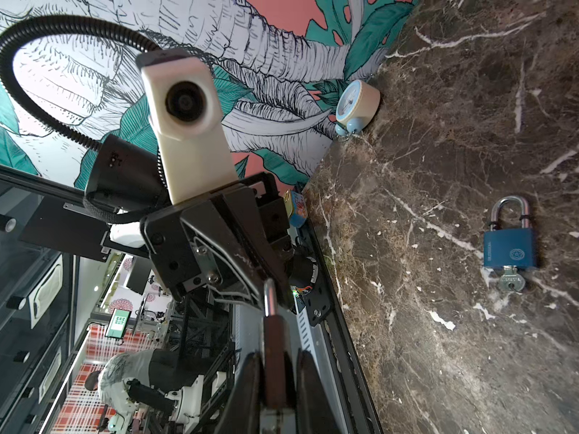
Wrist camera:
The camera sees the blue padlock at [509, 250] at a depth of 9.6 inches.
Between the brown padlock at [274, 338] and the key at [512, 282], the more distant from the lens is the key.
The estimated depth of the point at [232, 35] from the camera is 21.0 inches.
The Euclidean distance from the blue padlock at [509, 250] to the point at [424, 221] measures 4.2 inches.
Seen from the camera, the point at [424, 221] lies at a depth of 13.6 inches.
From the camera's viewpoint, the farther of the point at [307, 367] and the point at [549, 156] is the point at [549, 156].
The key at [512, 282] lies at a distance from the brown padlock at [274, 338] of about 10.3 inches.
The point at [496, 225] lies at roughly 10.5 inches from the camera.
